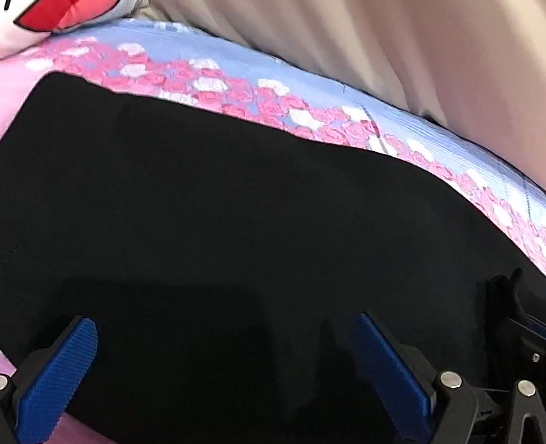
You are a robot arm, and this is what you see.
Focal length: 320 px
The additional distance from the camera to the surface at (405,270), beyond the surface at (68,191), is thirty-three millimetres.
From the camera's viewpoint, the farther of the surface at (147,124) and the pants at (204,218) is the surface at (147,124).
The pants at (204,218) and the surface at (284,216) are forty-one millimetres apart.
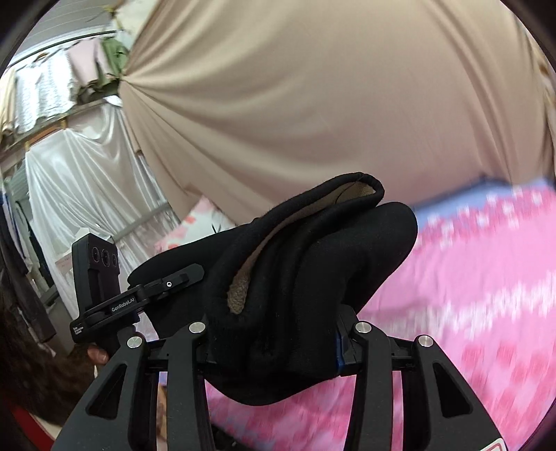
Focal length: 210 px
The additional distance from the camera to the surface at (419,204), beyond the surface at (446,128), is one hundred ninety-eight millimetres.
From the camera's viewpoint, the farther of the surface at (179,129) and the surface at (141,209) is the surface at (141,209).
The surface at (185,198) and the surface at (446,128) are one thousand ninety millimetres apart.
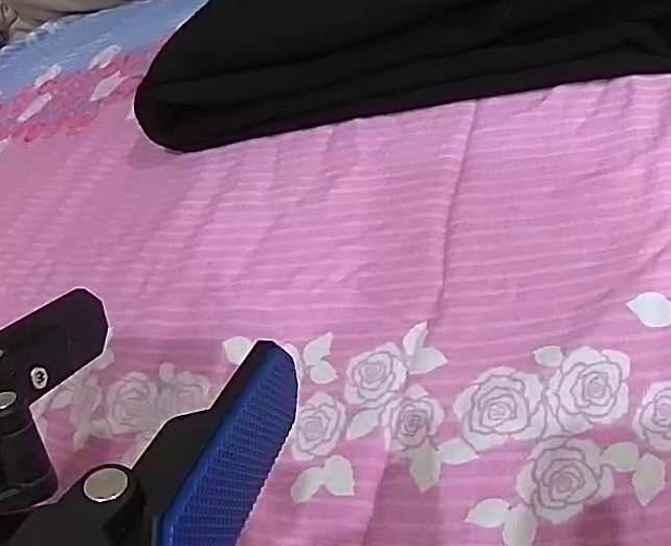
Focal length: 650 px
From the camera's viewpoint, the farther of the surface at (623,468) and the surface at (79,88) is the surface at (79,88).
The surface at (183,544) and the surface at (495,85) are two hundred thirty-nine millimetres apart.
